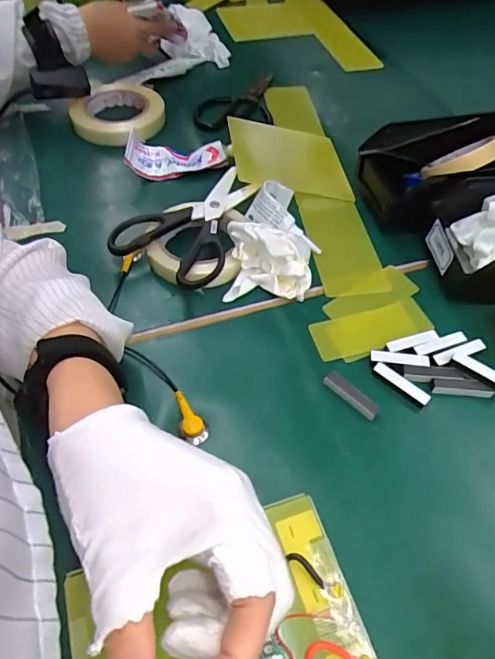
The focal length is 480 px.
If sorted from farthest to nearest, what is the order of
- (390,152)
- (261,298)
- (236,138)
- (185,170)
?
(236,138) → (185,170) → (390,152) → (261,298)

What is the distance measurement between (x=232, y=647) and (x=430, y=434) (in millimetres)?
265

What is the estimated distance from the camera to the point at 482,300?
0.473m

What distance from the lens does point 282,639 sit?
241mm

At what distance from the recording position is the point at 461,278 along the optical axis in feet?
1.509

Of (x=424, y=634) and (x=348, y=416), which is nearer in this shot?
(x=424, y=634)

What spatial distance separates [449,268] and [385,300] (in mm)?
68

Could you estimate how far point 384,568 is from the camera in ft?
1.134

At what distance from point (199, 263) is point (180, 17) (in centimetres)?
59.4

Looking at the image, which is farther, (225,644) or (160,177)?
(160,177)

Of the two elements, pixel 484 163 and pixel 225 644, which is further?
pixel 484 163

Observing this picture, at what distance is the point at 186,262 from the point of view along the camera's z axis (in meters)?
0.481

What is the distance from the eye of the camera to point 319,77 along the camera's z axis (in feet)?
2.675

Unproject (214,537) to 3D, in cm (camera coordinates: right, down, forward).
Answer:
(-1.3, 8.2, 19.0)

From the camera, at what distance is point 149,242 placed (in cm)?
48.5

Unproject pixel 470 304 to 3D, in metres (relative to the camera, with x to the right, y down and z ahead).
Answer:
(0.221, -0.025, 0.477)

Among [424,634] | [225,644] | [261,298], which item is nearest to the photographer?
[225,644]

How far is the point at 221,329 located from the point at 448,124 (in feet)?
1.165

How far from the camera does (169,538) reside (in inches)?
7.34

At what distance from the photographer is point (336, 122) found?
82.4 cm

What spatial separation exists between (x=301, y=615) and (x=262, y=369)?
216 mm

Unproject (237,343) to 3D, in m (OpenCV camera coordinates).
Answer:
(-0.009, 0.013, 0.448)

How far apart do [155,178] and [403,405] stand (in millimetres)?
400
